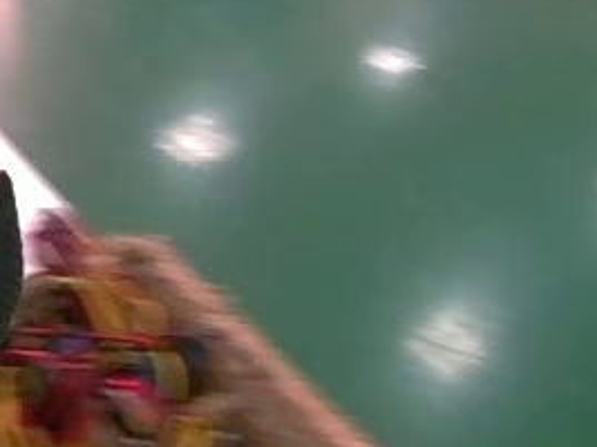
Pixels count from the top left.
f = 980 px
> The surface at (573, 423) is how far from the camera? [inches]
64.5 in.
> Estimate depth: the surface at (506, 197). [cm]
208.2 cm.
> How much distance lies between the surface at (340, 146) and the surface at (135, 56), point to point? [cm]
59.1 cm.
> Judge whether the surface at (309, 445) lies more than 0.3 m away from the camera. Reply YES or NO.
YES.
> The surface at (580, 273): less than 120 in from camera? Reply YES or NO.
YES.
